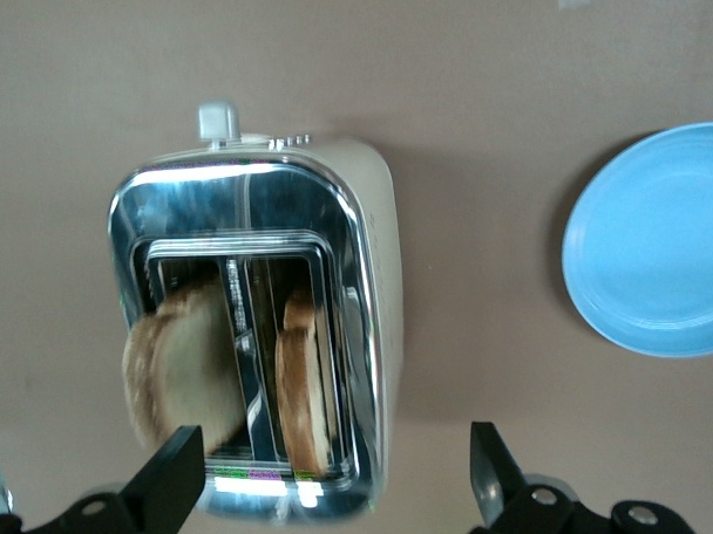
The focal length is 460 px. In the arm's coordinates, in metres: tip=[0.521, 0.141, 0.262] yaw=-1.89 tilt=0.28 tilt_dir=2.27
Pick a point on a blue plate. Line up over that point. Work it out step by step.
Blue plate: at (652, 232)
Spot straight below the gripper: (376, 312)
Offset right in the image ≈ 0.215 m
Offset up in the image ≈ 0.008 m
Image right, in the arm's axes = (cos(yaw), sin(yaw)) = (cos(-1.89), sin(-1.89)) = (-0.314, -0.949)
Image up, in the arm's axes = (-sin(yaw), cos(yaw)) = (0.949, -0.314)
Move = offset right × image right + offset up × image up = 0.215 × (-0.314, -0.949) + 0.008 × (0.949, -0.314) = (-0.060, -0.207) m
Target = tip + move = (0.521, 0.141) + (-0.060, -0.207) = (0.461, -0.066) m
Length of the move = √((-0.060)² + (-0.207)²) = 0.216 m
Lined up before the move (within 0.02 m)? 0.216 ≥ 0.02, so no
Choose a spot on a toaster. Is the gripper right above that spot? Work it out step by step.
Toaster: at (272, 212)
Spot straight below the gripper: (376, 312)
Offset right in the image ≈ -0.052 m
Offset up in the image ≈ 0.061 m
Image right, in the arm's axes = (cos(yaw), sin(yaw)) = (cos(-1.89), sin(-1.89)) = (-0.314, -0.949)
Image up, in the arm's axes = (-sin(yaw), cos(yaw)) = (0.949, -0.314)
Move = offset right × image right + offset up × image up = -0.052 × (-0.314, -0.949) + 0.061 × (0.949, -0.314) = (0.074, 0.030) m
Target = tip + move = (0.521, 0.141) + (0.074, 0.030) = (0.595, 0.171) m
Length of the move = √(0.074² + 0.030²) = 0.080 m
Lined up (within 0.02 m)? 0.080 ≥ 0.02, so no
